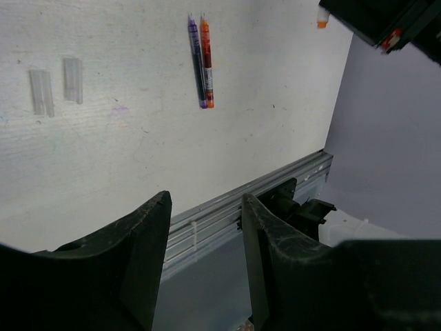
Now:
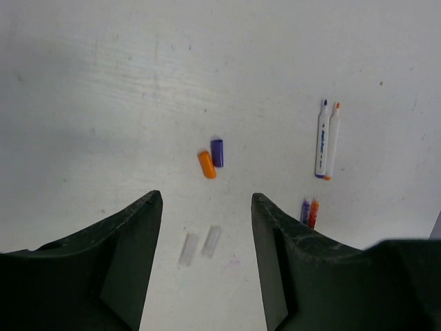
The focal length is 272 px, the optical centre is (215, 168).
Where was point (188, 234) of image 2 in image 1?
[30, 70]
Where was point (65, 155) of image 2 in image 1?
out of view
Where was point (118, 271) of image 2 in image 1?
on the gripper
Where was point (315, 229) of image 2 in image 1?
[213, 60]
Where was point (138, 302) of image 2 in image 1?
on the gripper
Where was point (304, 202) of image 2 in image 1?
[189, 22]
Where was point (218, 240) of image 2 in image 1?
[82, 79]
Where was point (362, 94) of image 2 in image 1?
out of view
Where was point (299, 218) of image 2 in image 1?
[189, 47]
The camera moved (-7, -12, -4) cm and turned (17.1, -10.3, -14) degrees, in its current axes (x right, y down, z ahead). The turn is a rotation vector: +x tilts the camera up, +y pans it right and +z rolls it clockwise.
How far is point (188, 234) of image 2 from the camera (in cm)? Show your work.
In image 1: (30, 70)
Lens distortion: small
Without the rotation = (30, 70) rotated by (-17.1, 10.3, 14) degrees = (119, 130)
Disparity in y = 130 - 234 = -104 px
Pixels from centre = 130 - 168 = -38 px
Depth = (focal length * move down - pixels from centre * move ahead) / disparity = (272 * (-12) - (-38) * (-4)) / (-104) = (-3264 - 152) / (-104) = -3416 / (-104) = 32.8 cm
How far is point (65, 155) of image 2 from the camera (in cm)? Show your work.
In image 1: out of view, so can't triangulate
Depth by eye ~ 23.9 cm
